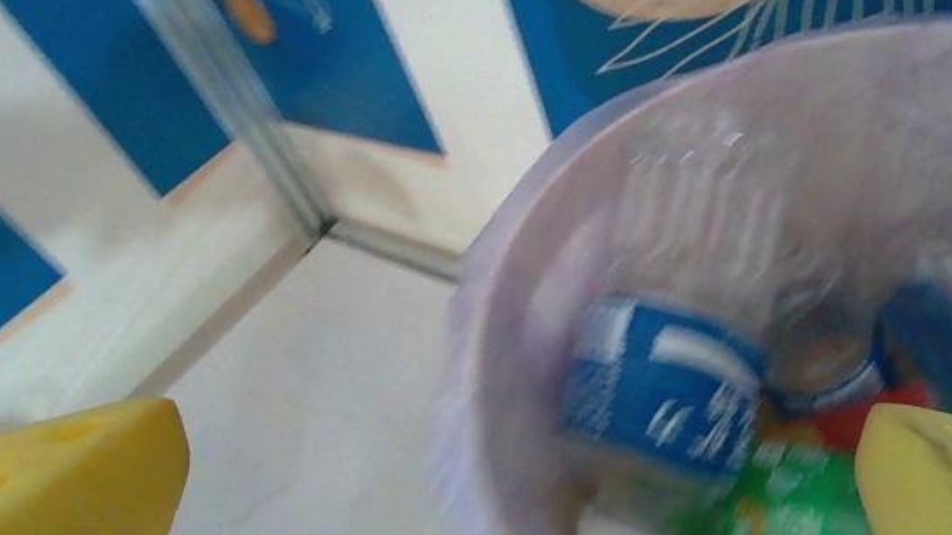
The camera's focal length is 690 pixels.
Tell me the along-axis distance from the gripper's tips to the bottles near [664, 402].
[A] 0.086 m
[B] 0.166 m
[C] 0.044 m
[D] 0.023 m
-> [A] 0.086 m
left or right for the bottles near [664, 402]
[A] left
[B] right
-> [B] right
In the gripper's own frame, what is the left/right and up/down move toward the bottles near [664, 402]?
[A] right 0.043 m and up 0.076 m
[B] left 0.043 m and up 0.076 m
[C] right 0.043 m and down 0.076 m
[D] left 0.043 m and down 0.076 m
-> [C] right 0.043 m and down 0.076 m
